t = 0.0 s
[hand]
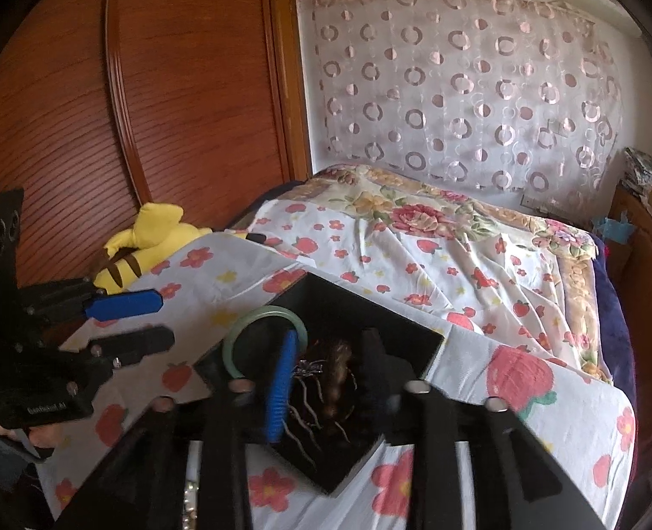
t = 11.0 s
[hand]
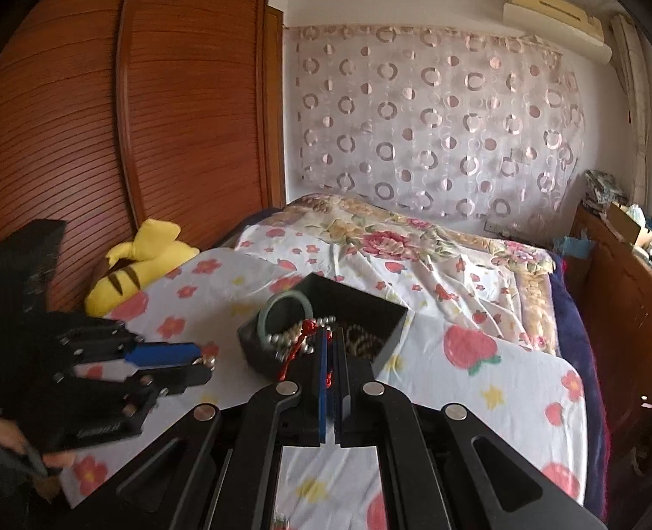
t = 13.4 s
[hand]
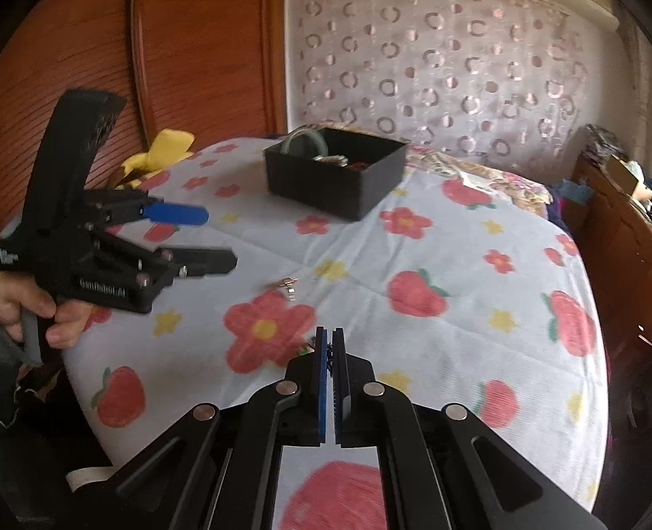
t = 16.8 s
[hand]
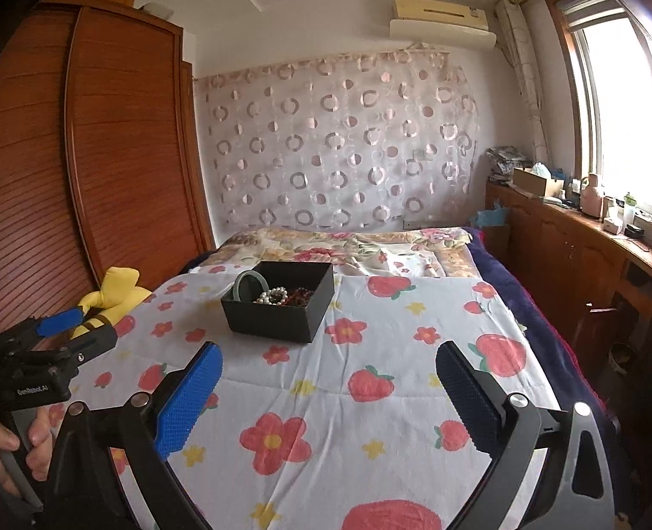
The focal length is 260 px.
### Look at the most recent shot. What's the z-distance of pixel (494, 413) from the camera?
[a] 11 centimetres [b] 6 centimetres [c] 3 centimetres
b

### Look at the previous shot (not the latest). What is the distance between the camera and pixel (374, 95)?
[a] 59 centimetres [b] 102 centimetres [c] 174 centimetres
c

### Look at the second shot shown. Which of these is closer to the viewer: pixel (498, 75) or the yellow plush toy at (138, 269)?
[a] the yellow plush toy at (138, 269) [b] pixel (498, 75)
a

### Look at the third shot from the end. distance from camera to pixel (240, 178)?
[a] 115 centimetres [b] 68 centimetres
a

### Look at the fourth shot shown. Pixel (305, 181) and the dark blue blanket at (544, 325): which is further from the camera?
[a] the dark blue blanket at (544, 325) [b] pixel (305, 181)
b

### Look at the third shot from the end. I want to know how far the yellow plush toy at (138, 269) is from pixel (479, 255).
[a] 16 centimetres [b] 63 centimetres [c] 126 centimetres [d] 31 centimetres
c

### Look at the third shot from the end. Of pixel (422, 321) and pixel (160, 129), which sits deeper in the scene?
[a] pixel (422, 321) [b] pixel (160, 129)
b

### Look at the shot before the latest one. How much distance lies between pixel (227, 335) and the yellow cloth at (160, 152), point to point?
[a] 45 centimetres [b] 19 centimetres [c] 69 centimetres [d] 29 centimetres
c

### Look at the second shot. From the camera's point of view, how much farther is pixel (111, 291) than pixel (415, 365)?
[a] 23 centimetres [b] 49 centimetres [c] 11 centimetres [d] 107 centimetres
a

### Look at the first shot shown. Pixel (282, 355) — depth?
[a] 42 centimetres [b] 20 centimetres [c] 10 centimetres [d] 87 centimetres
c

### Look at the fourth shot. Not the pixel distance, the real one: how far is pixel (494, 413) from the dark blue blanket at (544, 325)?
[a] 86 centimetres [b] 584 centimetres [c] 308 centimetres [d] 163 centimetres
a

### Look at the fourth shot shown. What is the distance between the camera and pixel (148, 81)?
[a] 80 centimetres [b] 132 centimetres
a

